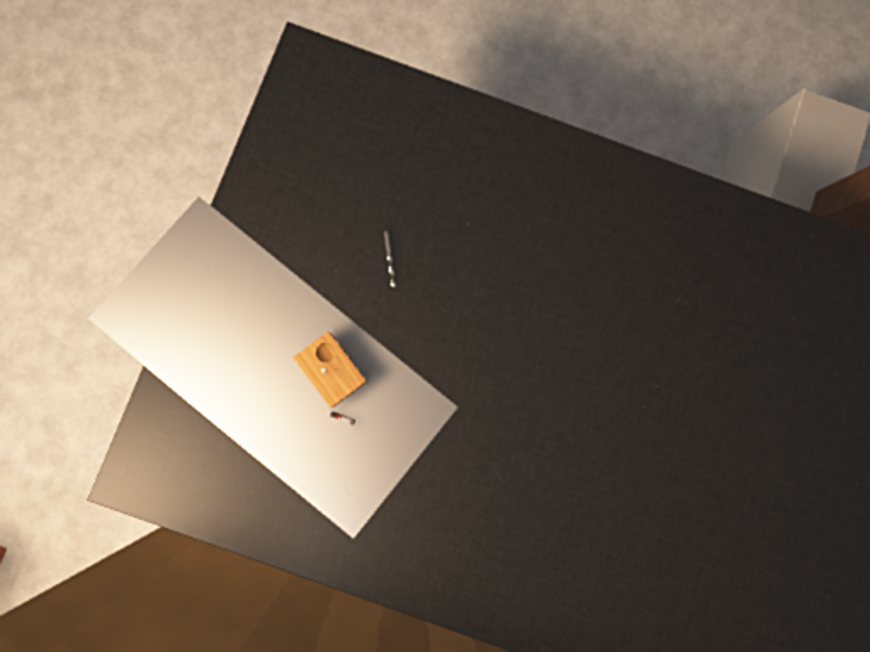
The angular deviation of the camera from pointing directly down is 7°.
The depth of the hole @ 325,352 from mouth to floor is 16 mm.
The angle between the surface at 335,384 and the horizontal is 0°.
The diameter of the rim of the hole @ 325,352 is 34 mm.
